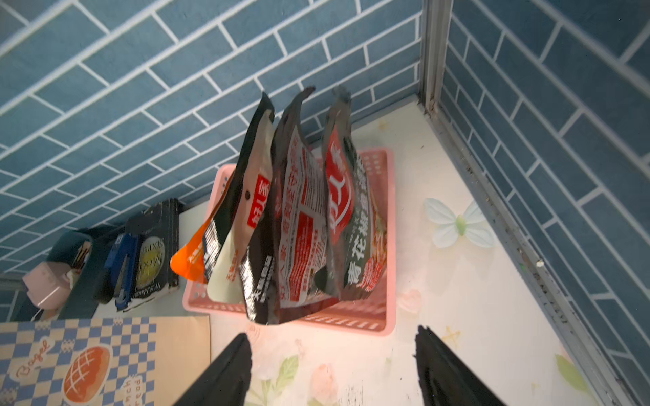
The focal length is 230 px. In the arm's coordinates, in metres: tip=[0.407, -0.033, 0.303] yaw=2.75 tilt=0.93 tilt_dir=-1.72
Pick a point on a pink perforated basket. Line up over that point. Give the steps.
Pink perforated basket: at (366, 316)
Where the gripper would land: (381, 328)
Offset right in the image ≈ -0.030 m
Offset up in the image ≈ 0.015 m
Image right, in the arm's axes = (cos(yaw), sin(yaw)) = (cos(2.75), sin(2.75)) = (-0.924, 0.382)
Image up, in the arm's axes = (-sin(yaw), cos(yaw)) = (-0.382, -0.924)
Move = offset right · image right + offset up · image up = -0.030 · (-0.924, 0.382) + 0.015 · (-0.382, -0.924) = (0.022, -0.025) m
Goal = tip + move = (0.407, -0.033) + (0.022, -0.025) = (0.429, -0.058) m
Distance to move = √(0.022² + (-0.025)²) = 0.033 m
Already lined up (within 0.02 m)? 0.033 ≥ 0.02, so no
